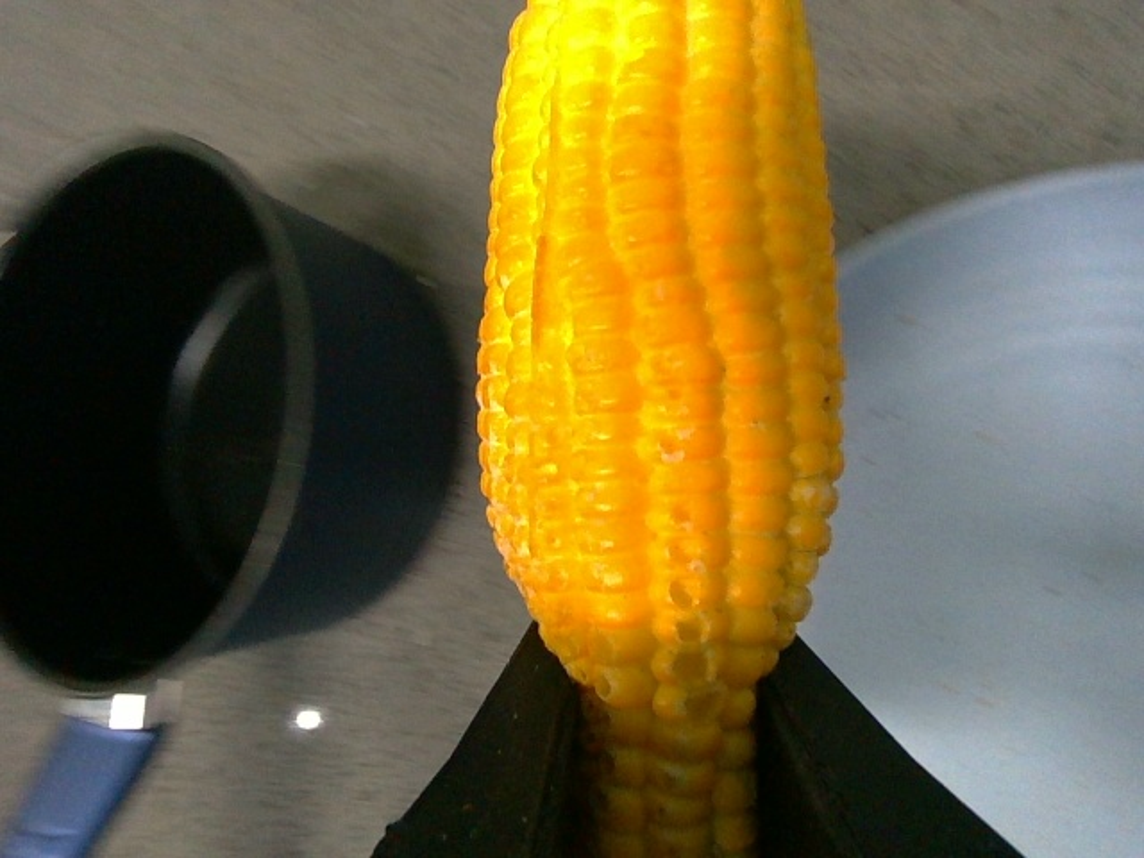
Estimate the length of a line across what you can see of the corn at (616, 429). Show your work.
Physical span ~ 4.2 cm
Endpoints: (479, 429), (841, 429)
Span in pixels = 841 - 479 = 362 px
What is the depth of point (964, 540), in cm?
18.0
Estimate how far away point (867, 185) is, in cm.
20.1
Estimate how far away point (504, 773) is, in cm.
6.4
